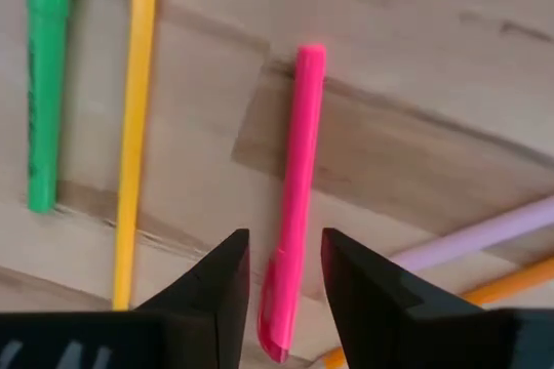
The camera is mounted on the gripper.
Could you check if the lilac stick at <500, 238> is to the left or right of the yellow pencil at <133, 154> in this image?
A) right B) left
Answer: A) right
On the image's horizontal axis, does the green marker at <45, 97> fall left or right of the lilac stick at <500, 238>?
A) left B) right
Answer: A) left
Horizontal position check: is the yellow pencil at <133, 154> right or left of the pink pen at <291, 195> in the image?
A) left B) right
Answer: A) left
